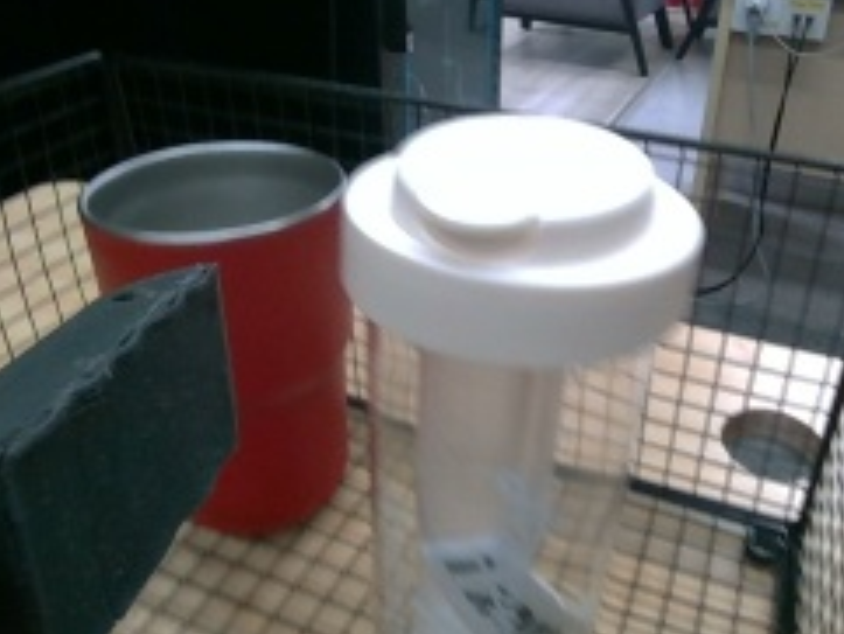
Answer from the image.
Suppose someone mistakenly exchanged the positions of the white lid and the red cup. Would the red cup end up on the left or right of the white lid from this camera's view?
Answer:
Right
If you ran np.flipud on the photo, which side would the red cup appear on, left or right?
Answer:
Left
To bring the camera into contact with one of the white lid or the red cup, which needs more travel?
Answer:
The red cup
